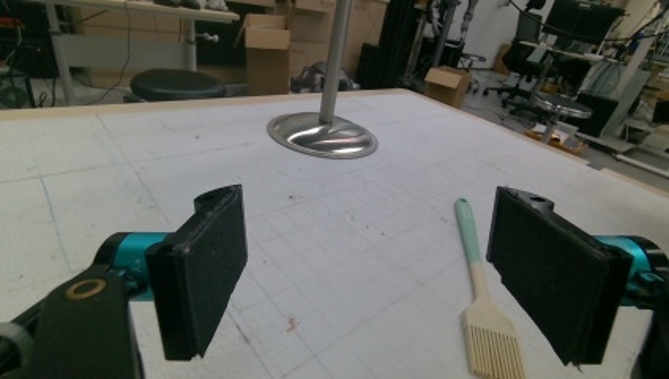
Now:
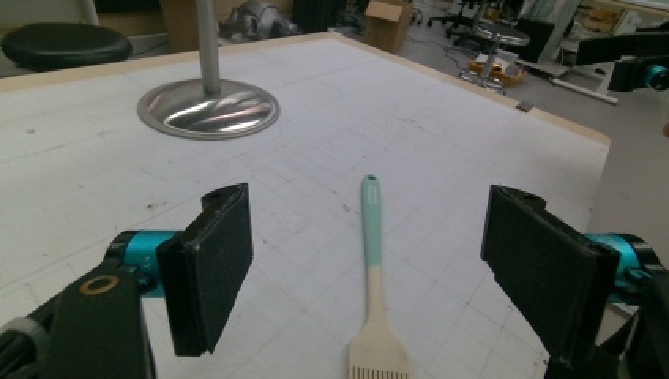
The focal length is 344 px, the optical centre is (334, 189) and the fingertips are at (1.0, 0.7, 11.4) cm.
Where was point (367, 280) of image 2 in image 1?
[470, 272]
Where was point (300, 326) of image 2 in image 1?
[420, 294]
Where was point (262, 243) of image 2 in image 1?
[380, 235]
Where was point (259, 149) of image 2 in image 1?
[366, 169]
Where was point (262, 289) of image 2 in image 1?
[386, 265]
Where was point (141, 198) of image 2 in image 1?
[283, 190]
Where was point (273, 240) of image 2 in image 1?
[389, 234]
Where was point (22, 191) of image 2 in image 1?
[201, 175]
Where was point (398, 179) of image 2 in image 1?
[484, 205]
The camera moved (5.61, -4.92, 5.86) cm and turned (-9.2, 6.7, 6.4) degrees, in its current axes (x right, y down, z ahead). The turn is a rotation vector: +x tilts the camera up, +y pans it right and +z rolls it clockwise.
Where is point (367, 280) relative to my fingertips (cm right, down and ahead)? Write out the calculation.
Match in image 1: (470, 272)
Lens distortion: small
Without the rotation = (470, 272) rotated by (9.2, -6.7, -6.4) degrees = (428, 201)
Shift in y = 201 − 280 = -79 px
Pixels from centre = 201 − 189 = 12 px
Depth = (focal length × move down − pixels from centre × move ahead) / shift = (344 × (-4.92) − 12 × 5.86) / (-79) = (-1692.48 − 70.32) / (-79) = -1762.8 / (-79) = 22.3 cm
Right of the camera = (x − centre x) × depth / focal length = (367 − 334) × 22.3 / 344 = 2.1 cm
Down from the camera = (y − centre y) × depth / focal length = (280 − 189) × 22.3 / 344 = 5.9 cm
From the fingertips = (right, down, depth) − fingertips = (2.1, 5.9, 22.3) − (1.0, 0.7, 11.4) = (1.1, 5.2, 10.9) cm
Is that point where the fingertips would close? no
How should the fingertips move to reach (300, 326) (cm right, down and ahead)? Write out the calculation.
Match in image 1: (420, 294)
Lens distortion: small
Without the rotation = (420, 294) rotated by (9.2, -6.7, -6.4) degrees = (384, 227)
Shift in y = 227 − 326 = -99 px
Pixels from centre = 227 − 189 = 38 px
Depth = (focal length × move down − pixels from centre × move ahead) / shift = (344 × (-4.92) − 38 × 5.86) / (-99) = (-1692.48 − 222.68) / (-99) = -1915.16 / (-99) = 19.3 cm
Right of the camera = (x − centre x) × depth / focal length = (300 − 334) × 19.3 / 344 = -1.9 cm
Down from the camera = (y − centre y) × depth / focal length = (326 − 189) × 19.3 / 344 = 7.7 cm
From the fingertips = (right, down, depth) − fingertips = (-1.9, 7.7, 19.3) − (1.0, 0.7, 11.4) = (-2.9, 7.0, 7.9) cm
Is that point where the fingertips would close? no
